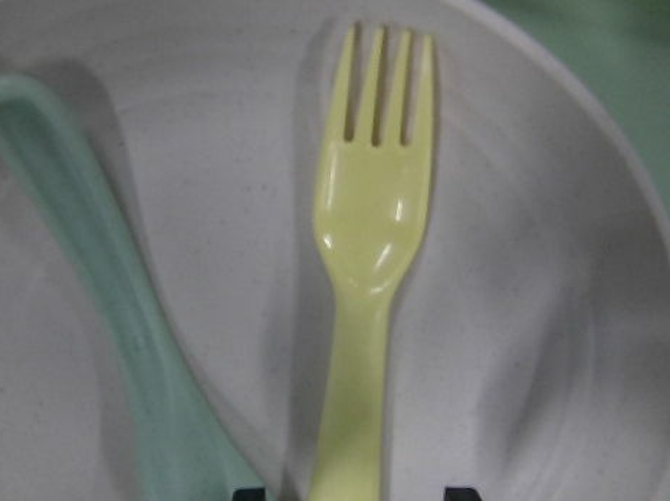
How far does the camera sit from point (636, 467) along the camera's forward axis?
160 mm

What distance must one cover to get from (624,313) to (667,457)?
0.115ft

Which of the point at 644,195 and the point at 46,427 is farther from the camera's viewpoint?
the point at 46,427

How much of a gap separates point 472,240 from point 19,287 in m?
0.109

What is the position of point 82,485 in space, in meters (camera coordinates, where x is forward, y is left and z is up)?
(0.173, 0.068, -0.063)

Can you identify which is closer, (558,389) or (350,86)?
(350,86)

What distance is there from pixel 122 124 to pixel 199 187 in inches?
0.84

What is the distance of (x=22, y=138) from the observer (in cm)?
13.8

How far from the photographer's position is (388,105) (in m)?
0.144

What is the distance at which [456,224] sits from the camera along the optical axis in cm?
15.9

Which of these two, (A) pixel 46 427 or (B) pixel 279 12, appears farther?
(A) pixel 46 427

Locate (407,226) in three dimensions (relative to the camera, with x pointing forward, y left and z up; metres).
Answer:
(0.150, -0.016, 0.005)

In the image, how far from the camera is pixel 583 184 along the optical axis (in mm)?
147

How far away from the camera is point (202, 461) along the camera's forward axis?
16.5 cm

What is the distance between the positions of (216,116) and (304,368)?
0.065m

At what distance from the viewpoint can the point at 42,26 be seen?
12.8 cm

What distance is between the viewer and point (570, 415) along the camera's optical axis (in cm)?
16.9

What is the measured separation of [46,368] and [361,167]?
0.093m

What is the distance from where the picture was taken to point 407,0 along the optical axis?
0.129 meters

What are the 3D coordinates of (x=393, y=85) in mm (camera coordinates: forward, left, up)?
(142, -12, 35)
